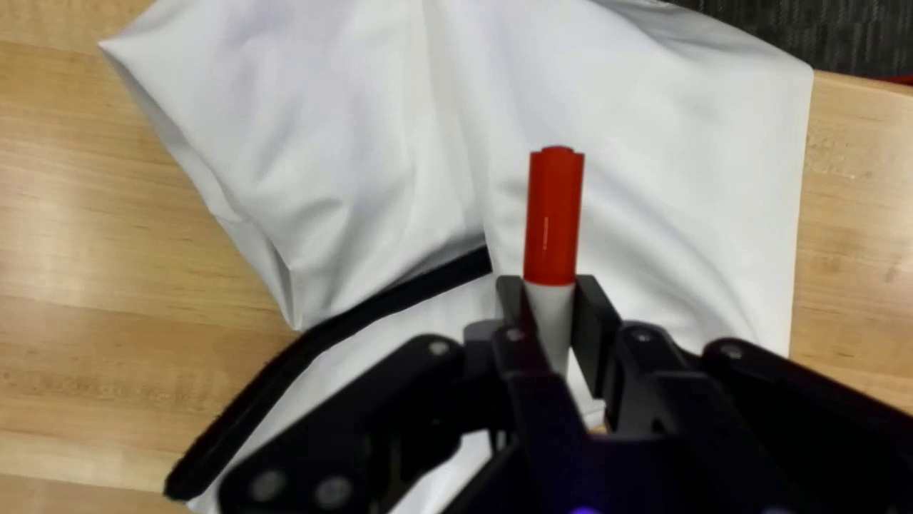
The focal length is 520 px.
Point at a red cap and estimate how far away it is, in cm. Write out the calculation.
Location: (556, 165)
Edges: (547, 285), (558, 146)
Size in the image = √((558 − 547)² + (285 − 146)²) = 139 px
Actual size ≈ 4.1 cm
Depth = focal length × actual size ÷ size in the image = 520 × 4.1 ÷ 139 = 15.3 cm
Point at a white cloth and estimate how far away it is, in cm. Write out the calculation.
Location: (353, 115)
Edges: (168, 148), (800, 182)
Size in the image = √((800 − 168)² + (182 − 148)²) = 633 px
Actual size ≈ 31.8 cm
Depth = focal length × actual size ÷ size in the image = 520 × 31.8 ÷ 633 = 26.1 cm
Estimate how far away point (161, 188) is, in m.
0.273
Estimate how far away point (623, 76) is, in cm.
26.2
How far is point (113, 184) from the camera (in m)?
0.273
